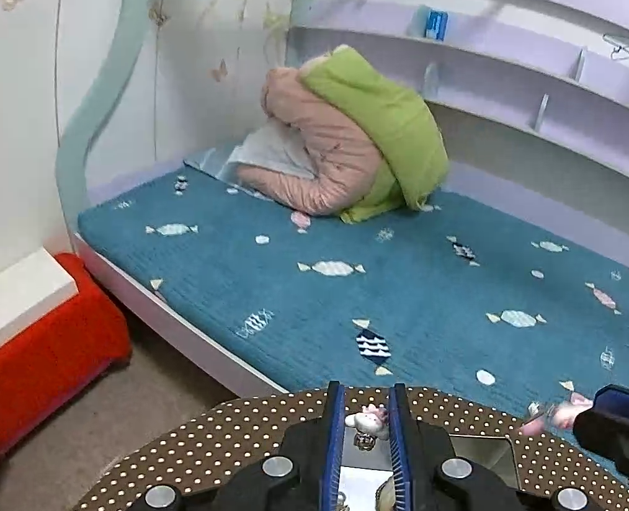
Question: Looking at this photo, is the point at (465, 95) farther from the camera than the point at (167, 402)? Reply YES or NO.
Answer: YES.

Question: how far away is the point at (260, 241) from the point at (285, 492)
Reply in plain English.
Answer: About 104.1 centimeters, straight-line.

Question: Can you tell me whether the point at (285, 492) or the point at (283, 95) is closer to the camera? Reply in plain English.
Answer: The point at (285, 492) is closer to the camera.

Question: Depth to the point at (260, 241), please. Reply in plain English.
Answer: I'd estimate 109.7 centimeters.

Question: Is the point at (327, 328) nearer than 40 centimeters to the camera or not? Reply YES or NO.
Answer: NO.

